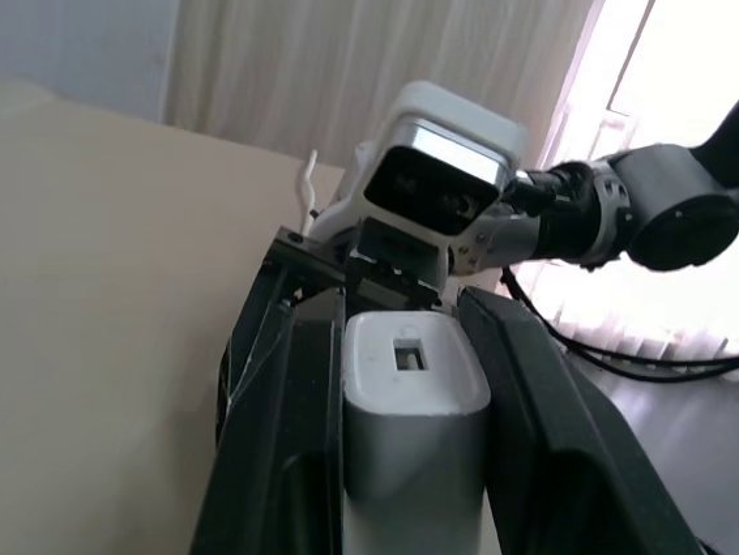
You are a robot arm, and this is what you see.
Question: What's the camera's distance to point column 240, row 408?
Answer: 3 in

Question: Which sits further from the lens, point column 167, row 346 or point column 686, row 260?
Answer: point column 686, row 260

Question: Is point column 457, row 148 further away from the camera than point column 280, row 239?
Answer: no

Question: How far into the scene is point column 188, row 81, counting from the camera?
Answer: 45 in

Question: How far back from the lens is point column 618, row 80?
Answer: 49 in

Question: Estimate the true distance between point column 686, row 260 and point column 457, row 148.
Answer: 8 in

